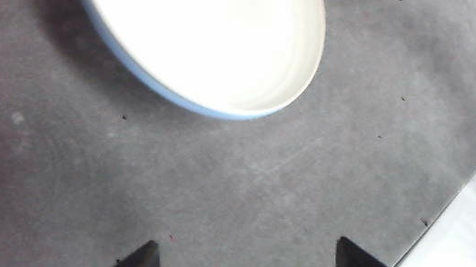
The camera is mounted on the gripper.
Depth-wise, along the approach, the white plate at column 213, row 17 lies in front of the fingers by 24.0 centimetres.
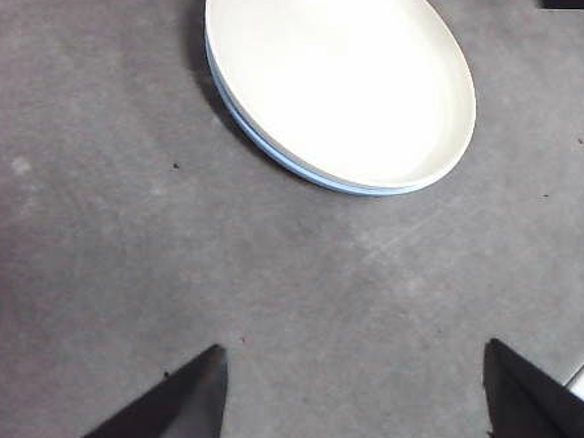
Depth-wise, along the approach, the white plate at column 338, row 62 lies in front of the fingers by 35.3 centimetres.
